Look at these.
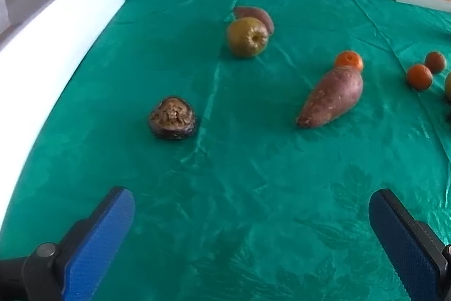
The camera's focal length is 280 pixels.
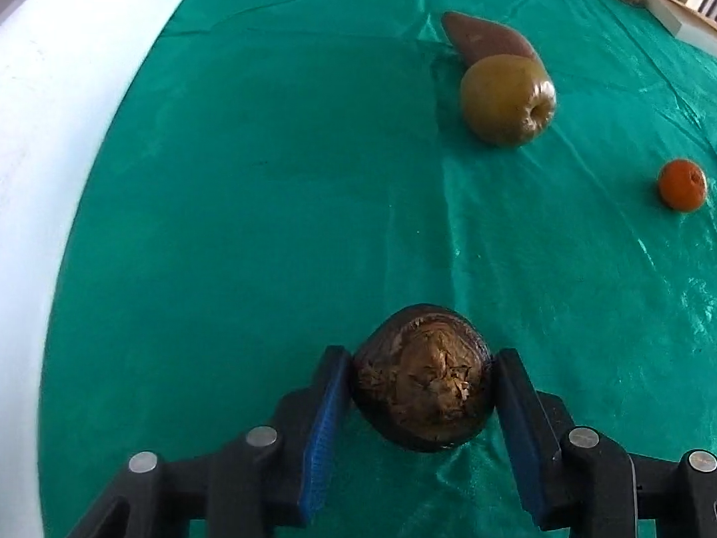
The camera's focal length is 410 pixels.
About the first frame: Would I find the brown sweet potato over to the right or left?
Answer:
right
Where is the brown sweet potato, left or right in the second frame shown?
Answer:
right
